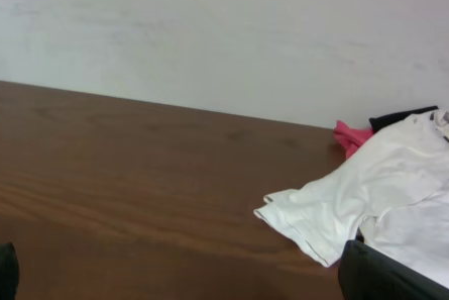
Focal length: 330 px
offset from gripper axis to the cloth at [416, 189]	29.2 centimeters right, 13.9 centimeters down.
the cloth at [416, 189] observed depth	39.8 centimeters.
